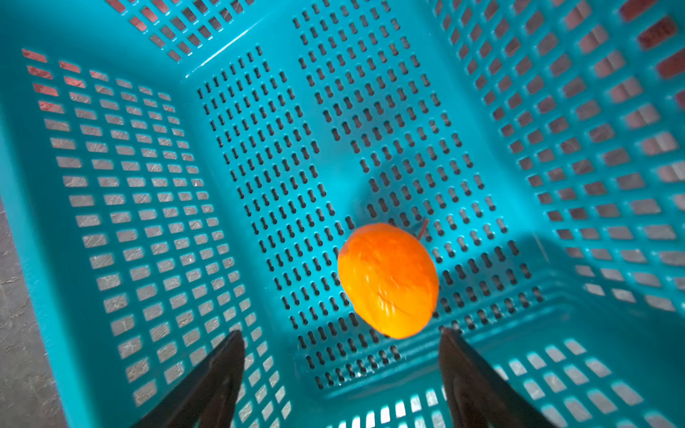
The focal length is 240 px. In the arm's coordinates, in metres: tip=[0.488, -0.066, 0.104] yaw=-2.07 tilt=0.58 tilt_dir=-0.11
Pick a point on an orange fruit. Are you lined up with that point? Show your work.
Orange fruit: at (387, 279)
Going straight down, the gripper lands at: (352, 311)
Error right in the picture ≈ 0.020 m
Error up in the picture ≈ 0.018 m
Picture right, in the arm's axes = (cos(yaw), sin(yaw)) = (cos(-2.07), sin(-2.07)) = (-0.479, -0.878)
Picture up, in the arm's axes = (-sin(yaw), cos(yaw)) = (0.878, -0.479)
Move = error right × picture right + error up × picture up = 0.020 × (-0.479, -0.878) + 0.018 × (0.878, -0.479) = (0.006, -0.026) m
New position = tip + move = (0.488, -0.066) + (0.006, -0.026) = (0.494, -0.092) m
Distance to move = √(0.006² + (-0.026)²) = 0.027 m
Lined up (within 0.02 m)? 0.027 ≥ 0.02, so no
